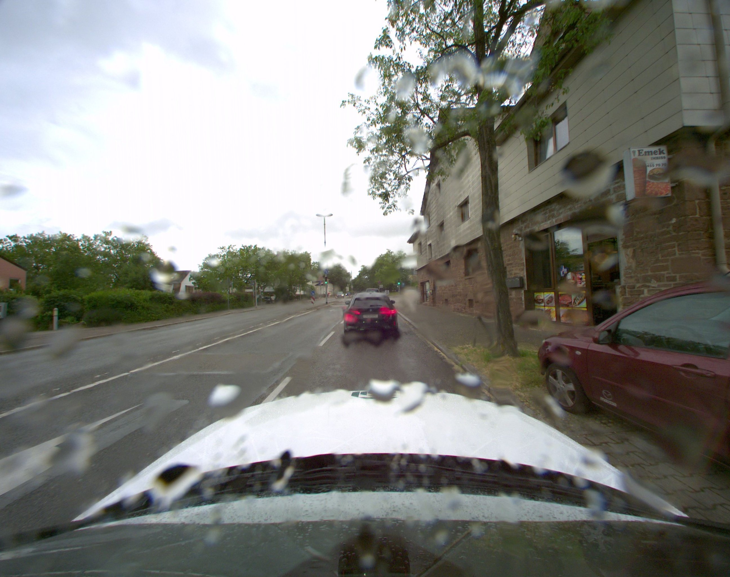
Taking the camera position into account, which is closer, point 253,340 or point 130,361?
point 130,361

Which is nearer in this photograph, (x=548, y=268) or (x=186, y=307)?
(x=548, y=268)

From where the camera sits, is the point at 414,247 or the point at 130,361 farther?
the point at 414,247

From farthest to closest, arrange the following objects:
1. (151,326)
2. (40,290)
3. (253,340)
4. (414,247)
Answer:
(40,290) → (414,247) → (151,326) → (253,340)

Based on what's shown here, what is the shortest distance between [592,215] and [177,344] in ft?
39.2

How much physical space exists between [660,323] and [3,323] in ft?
88.5

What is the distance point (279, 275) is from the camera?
5406cm

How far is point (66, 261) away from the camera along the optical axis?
33.2 m

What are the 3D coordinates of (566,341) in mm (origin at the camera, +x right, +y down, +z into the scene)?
(2227, 615, 3096)

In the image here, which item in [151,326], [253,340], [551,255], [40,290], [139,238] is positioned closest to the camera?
[551,255]

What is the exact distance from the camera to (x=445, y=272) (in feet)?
60.5

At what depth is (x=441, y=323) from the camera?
11.4m

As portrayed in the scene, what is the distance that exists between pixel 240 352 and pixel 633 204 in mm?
9374

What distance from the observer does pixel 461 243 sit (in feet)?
46.1

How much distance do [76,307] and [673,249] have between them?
25638 mm

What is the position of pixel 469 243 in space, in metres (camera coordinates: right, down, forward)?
(4.96, -2.10, 13.55)

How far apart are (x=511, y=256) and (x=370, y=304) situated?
5524 millimetres

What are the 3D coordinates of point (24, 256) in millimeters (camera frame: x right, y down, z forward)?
(-61670, -5304, 48668)

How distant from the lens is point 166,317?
19.5 meters

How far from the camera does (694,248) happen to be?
4.61 meters

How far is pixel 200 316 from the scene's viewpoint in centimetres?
2107

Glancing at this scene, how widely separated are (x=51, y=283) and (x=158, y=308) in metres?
26.7

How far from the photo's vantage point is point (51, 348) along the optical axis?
963 centimetres
